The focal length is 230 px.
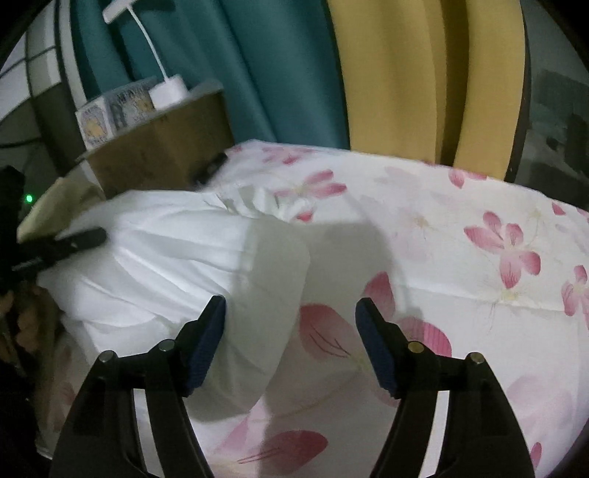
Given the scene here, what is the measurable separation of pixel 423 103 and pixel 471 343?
0.259m

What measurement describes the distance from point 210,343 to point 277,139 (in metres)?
0.352

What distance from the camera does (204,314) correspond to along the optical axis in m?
0.095

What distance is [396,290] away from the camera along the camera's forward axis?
0.151 metres

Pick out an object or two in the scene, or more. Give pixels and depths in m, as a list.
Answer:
- floral bedspread [479,228]: 0.174 m

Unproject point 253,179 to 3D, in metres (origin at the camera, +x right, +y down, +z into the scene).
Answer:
(-0.056, -0.091, 0.304)

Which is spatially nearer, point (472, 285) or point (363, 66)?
point (472, 285)

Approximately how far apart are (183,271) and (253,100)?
0.993 feet

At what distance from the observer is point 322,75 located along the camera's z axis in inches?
9.78

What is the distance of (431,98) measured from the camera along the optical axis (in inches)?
7.46

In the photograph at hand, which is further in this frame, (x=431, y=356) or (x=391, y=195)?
(x=391, y=195)

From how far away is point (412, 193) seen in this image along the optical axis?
0.229 m

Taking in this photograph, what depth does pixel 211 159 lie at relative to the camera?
14.36 inches

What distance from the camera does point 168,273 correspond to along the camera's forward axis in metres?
0.127

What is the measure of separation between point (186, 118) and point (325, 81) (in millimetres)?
214

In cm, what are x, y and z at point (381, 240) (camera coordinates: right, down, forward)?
(7.7, -0.3, 18.8)

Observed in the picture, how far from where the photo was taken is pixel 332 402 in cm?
10.6

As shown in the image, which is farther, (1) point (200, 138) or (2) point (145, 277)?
(1) point (200, 138)
